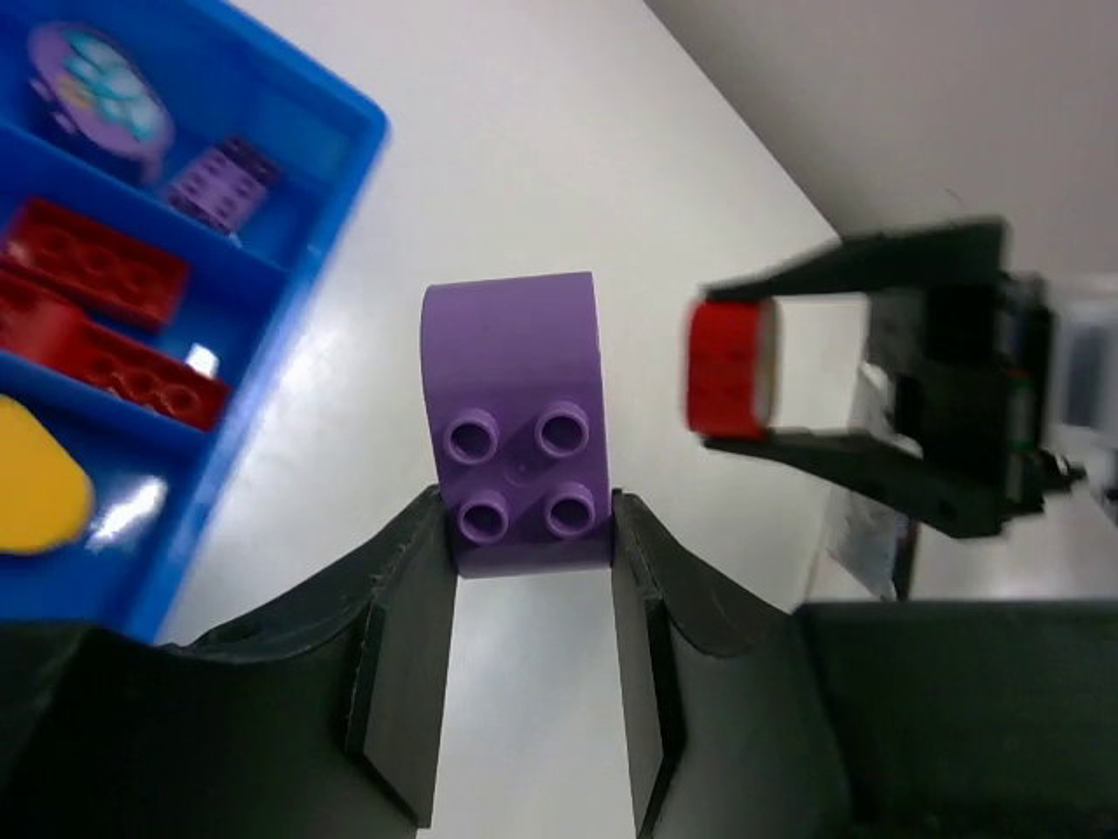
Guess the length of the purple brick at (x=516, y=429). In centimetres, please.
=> roughly 6.0 cm
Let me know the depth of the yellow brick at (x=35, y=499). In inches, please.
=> roughly 9.8 in
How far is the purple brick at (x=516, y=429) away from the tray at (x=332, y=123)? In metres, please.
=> roughly 0.263 m
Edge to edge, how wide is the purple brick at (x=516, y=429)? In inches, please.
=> roughly 1.3 in
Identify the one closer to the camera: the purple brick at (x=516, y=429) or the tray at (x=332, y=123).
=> the purple brick
